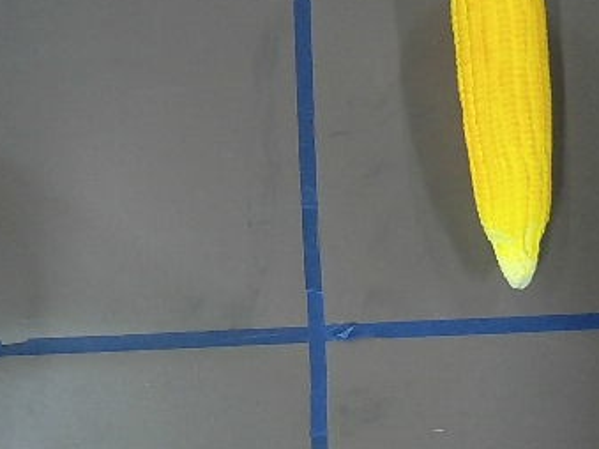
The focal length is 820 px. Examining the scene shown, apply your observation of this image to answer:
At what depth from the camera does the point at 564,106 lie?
1.640 feet

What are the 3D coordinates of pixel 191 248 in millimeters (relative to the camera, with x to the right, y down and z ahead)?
(-64, 14, 489)

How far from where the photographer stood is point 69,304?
19.08 inches

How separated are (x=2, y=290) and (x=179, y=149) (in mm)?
135

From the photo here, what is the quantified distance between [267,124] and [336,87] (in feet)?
0.152

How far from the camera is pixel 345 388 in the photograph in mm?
490

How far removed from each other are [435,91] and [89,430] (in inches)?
11.41

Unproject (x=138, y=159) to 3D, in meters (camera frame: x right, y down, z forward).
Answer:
(-0.095, -0.038, 0.489)

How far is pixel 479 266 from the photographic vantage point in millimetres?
495

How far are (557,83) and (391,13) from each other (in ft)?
0.352

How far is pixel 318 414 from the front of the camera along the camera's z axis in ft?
1.605

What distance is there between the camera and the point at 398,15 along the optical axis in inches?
19.57

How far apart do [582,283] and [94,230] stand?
0.964 feet

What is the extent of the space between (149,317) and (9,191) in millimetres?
111

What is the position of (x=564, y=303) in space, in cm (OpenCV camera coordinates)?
(15.9, 4.8, 49.7)

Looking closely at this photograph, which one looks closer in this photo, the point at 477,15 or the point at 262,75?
the point at 477,15

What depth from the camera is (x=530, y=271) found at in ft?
1.540

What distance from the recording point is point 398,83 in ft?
1.628

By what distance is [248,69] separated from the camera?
1.616ft

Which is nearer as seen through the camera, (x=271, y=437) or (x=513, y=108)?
(x=513, y=108)

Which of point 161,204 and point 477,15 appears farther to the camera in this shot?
point 161,204
